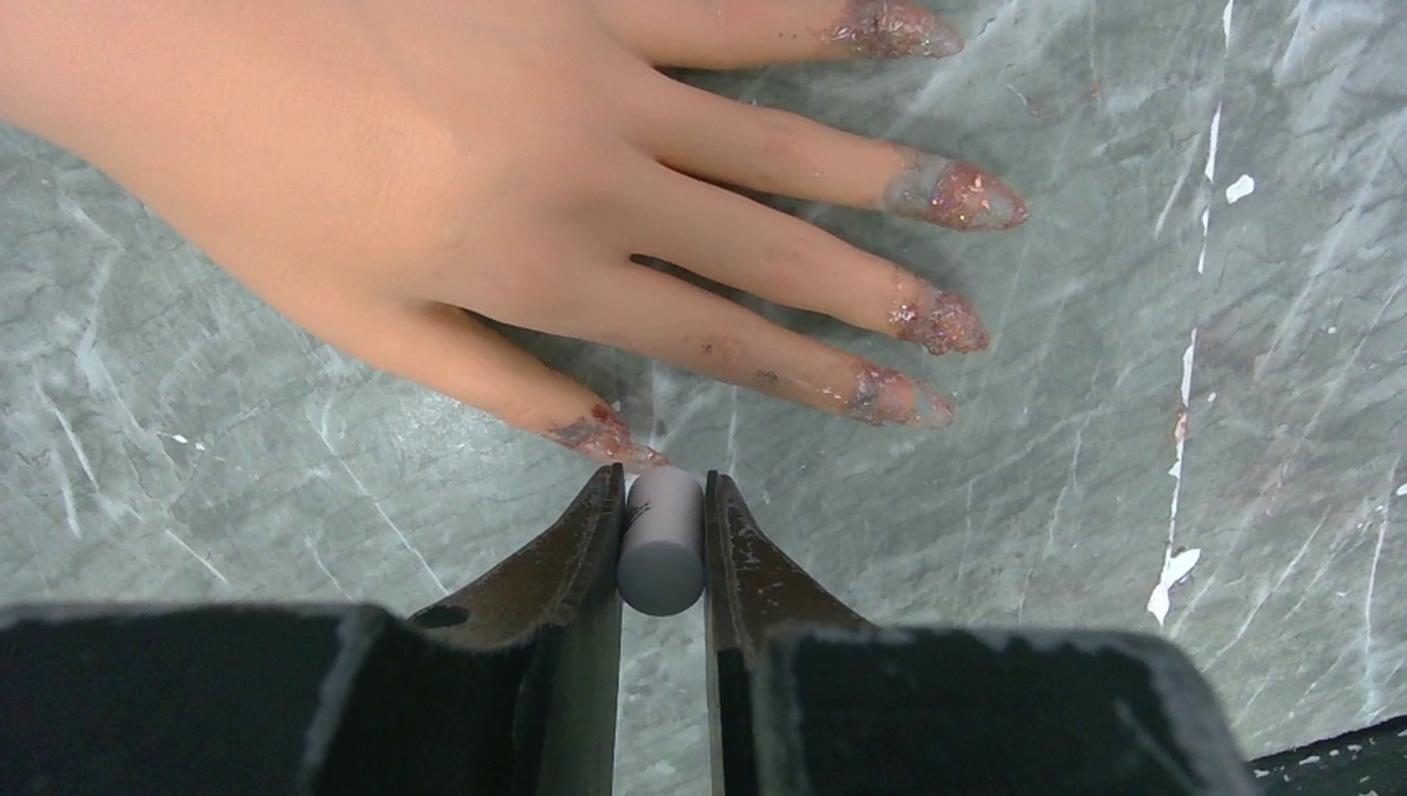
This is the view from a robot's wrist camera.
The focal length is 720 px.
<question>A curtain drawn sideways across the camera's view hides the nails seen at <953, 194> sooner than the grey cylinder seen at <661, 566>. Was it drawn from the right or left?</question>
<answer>right</answer>
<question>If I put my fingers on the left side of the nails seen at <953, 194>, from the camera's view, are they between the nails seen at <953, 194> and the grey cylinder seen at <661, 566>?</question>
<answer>yes</answer>
